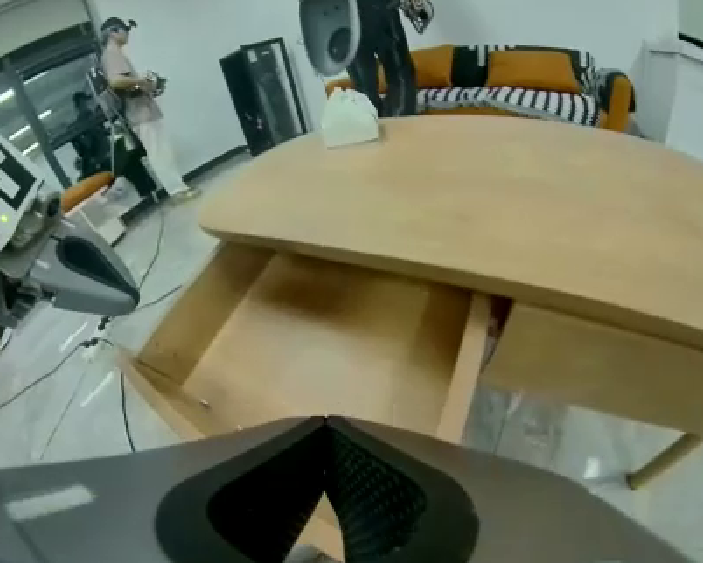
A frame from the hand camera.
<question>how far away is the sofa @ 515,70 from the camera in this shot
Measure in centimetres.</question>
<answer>112.4 centimetres</answer>
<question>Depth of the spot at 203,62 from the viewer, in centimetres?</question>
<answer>200.5 centimetres</answer>
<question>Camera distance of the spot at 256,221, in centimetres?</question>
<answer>28.1 centimetres</answer>
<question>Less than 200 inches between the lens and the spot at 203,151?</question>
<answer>yes</answer>
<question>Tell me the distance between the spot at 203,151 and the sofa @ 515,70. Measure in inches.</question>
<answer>112.0 inches</answer>
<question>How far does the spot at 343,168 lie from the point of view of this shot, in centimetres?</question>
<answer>35.2 centimetres</answer>
